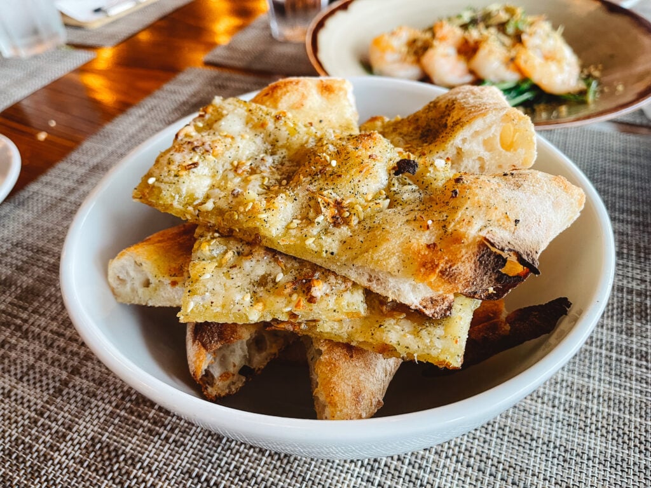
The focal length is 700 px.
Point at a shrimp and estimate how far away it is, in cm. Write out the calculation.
Position in the image: (548, 60)
Opposite edges: (526, 28), (573, 92)
Size in pixels = sqrt((573 - 526)^2 + (92 - 28)^2) = 79 px
True size: about 4.7 cm
Distance = focal length * true size / size in pixels = 700 * 4.7 / 79 = 41.6 cm
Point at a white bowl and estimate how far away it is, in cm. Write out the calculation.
Position in the image: (288, 385)
Opposite edges: (69, 311), (592, 326)
Size in pixels = sqrt((592 - 69)^2 + (326 - 311)^2) = 523 px
True size: about 18.1 cm
Distance = focal length * true size / size in pixels = 700 * 18.1 / 523 = 24.2 cm
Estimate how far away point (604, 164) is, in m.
0.38
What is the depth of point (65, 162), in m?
0.40
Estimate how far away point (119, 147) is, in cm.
40.9
